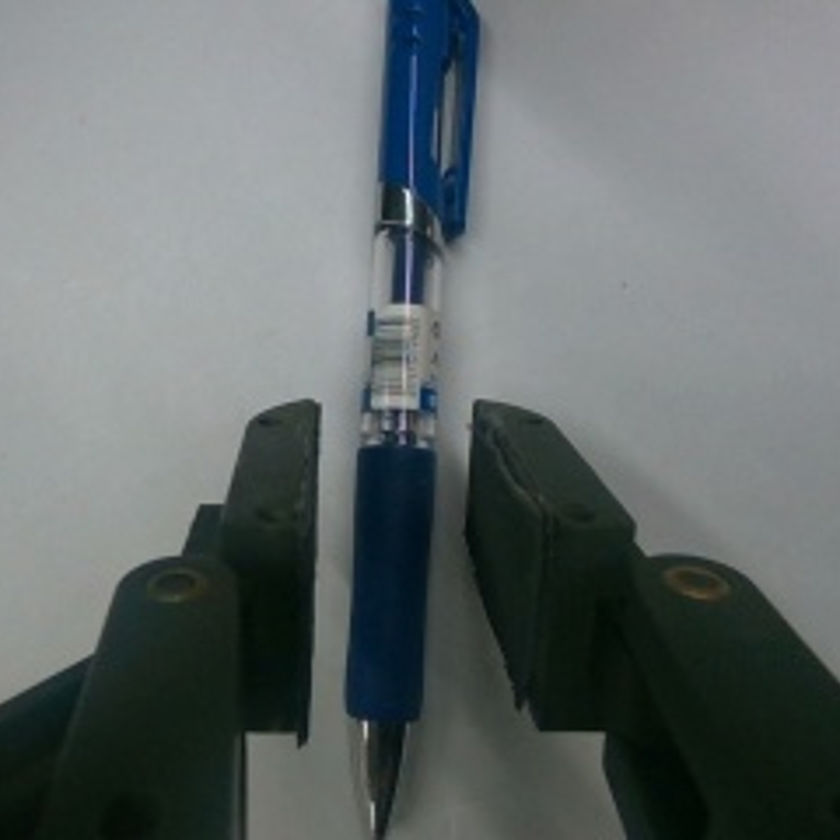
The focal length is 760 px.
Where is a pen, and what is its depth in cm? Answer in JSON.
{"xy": [439, 166], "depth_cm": 12.3}
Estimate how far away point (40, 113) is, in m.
0.150
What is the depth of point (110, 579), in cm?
12.8
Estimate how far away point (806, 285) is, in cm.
11.3
